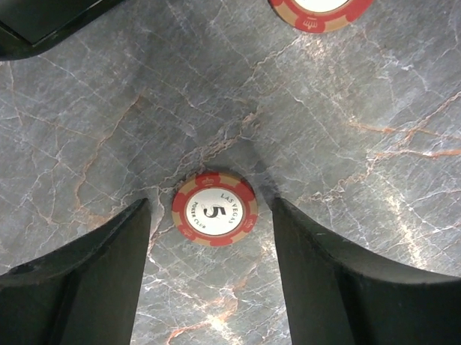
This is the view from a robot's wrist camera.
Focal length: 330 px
I want to know how far the red chip at 214,210 is from the camera. A rough figure will do.

148 millimeters

Looking at the red chip at 214,210, how wide is it? A rough figure will do.

39 millimeters

